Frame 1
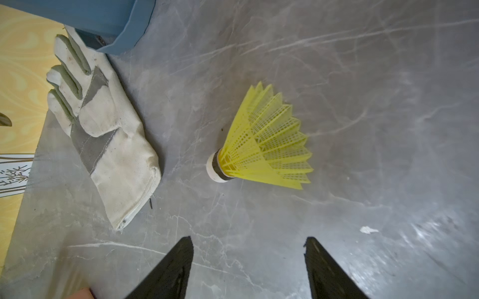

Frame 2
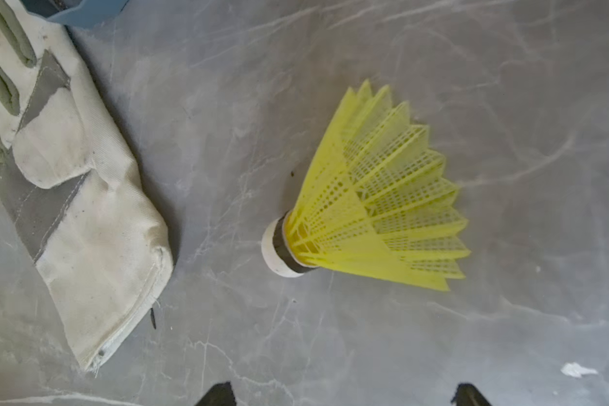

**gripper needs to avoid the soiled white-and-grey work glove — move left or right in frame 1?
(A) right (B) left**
A

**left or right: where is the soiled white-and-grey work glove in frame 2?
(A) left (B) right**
A

